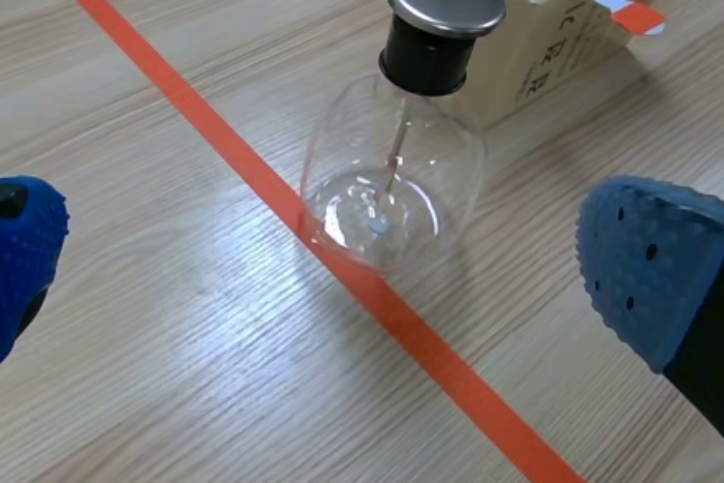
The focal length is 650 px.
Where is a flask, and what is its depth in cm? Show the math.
Location: (393, 164)
Edge pixels: (348, 85), (485, 151)
Span in the image = sqrt((485 - 348)^2 + (151 - 85)^2) = 152 px
Physical span ≈ 7.6 cm
Distance = focal length * physical span / span in the image = 650 * 7.6 / 152 = 32.5 cm
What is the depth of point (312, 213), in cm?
35.7
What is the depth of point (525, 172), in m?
0.415
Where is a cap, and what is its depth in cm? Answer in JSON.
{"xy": [444, 7], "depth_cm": 26.3}
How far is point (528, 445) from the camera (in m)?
0.302
